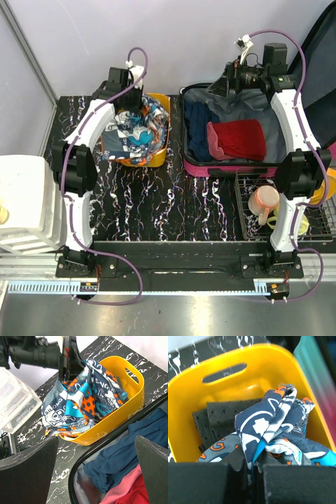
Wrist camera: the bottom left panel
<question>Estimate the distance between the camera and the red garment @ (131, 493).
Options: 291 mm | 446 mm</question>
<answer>291 mm</answer>
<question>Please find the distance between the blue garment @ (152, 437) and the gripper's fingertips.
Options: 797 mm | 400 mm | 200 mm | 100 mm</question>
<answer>200 mm</answer>
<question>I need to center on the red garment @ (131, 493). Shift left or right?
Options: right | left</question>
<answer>right</answer>
